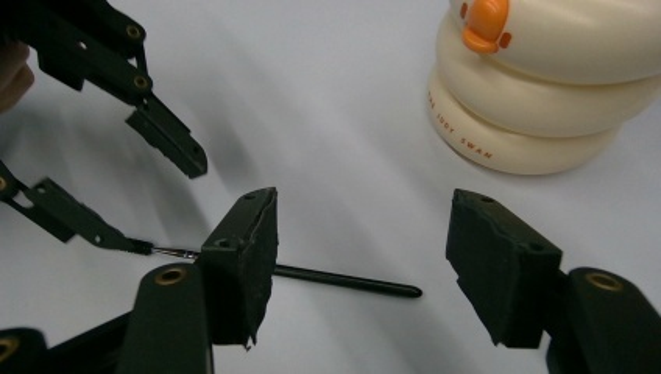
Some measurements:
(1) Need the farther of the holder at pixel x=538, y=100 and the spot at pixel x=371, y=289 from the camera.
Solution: spot at pixel x=371, y=289
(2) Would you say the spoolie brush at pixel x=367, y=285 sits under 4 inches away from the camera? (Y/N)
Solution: N
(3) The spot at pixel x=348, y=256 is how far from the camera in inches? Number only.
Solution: 7.0
